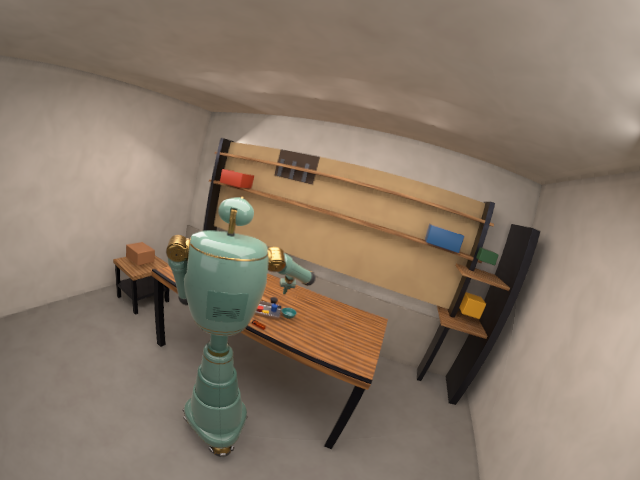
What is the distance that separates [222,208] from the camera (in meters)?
1.078

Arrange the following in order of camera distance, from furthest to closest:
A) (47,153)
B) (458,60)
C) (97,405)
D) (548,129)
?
1. (47,153)
2. (97,405)
3. (548,129)
4. (458,60)

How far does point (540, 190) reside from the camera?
215.2cm

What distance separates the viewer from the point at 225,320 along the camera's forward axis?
1.040m

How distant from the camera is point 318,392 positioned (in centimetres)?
219.6

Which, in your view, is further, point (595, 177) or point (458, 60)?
point (595, 177)

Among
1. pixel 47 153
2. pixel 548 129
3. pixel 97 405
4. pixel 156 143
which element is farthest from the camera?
pixel 156 143

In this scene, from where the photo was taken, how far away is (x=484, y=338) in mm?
2137

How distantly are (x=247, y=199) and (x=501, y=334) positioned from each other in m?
3.598

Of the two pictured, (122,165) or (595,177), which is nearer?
(595,177)

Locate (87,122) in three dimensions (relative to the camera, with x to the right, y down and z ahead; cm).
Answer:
(-258.1, -130.5, 176.3)

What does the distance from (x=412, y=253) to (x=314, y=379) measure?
170.8 centimetres

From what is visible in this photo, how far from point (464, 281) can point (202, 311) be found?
7.960 feet

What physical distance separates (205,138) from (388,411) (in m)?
4.485

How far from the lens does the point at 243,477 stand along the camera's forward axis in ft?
3.722

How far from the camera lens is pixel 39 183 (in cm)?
142.9

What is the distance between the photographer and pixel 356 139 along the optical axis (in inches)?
112.19

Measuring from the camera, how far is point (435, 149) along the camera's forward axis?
2555mm

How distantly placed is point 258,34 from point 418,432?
3345mm

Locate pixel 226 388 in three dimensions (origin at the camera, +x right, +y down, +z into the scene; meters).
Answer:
(-0.537, 0.853, 1.222)

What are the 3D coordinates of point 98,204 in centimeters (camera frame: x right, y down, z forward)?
(-270.9, -43.4, 226.2)

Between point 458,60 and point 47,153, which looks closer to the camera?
point 458,60

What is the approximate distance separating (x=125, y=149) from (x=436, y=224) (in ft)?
12.506
